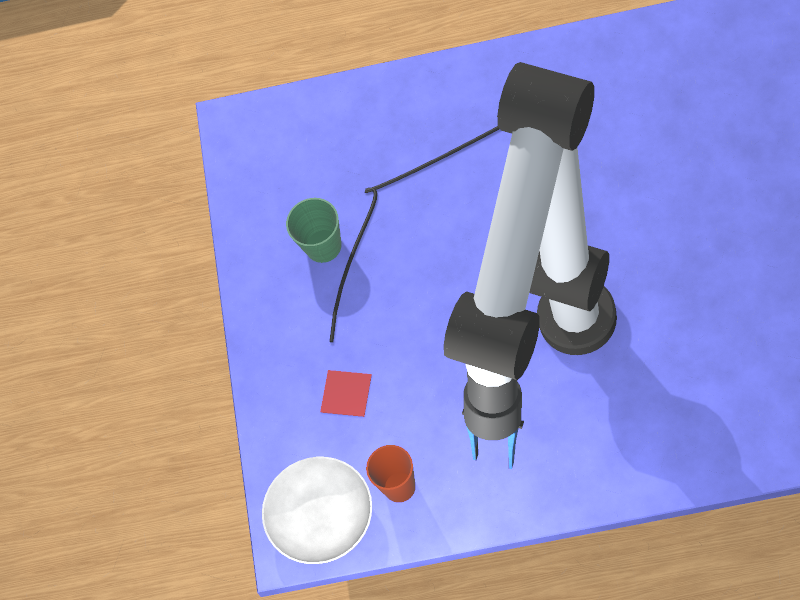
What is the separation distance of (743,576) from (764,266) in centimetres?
75.8

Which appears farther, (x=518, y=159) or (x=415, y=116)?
(x=415, y=116)

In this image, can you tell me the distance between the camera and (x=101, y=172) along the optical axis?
14.965 ft

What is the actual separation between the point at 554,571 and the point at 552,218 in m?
1.122

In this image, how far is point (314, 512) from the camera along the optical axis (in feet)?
11.328

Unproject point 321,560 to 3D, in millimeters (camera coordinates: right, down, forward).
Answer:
(-119, 394, 3395)

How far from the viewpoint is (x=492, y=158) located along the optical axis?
3647 millimetres

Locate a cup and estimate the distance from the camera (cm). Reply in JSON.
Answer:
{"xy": [315, 229], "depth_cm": 363.6}

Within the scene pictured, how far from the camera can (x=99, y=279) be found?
446.6 cm

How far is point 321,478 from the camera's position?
3.463 meters

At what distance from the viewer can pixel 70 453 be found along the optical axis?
4.327 meters

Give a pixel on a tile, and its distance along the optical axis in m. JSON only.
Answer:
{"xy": [346, 393], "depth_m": 3.524}

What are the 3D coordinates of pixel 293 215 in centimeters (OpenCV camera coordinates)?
(-17.0, -13.4, 357.2)

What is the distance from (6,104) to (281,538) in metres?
1.589

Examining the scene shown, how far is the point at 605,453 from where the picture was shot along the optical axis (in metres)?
3.418

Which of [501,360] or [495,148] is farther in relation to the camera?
[495,148]

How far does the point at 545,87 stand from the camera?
290.9 centimetres

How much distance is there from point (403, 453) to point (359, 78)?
0.707 m
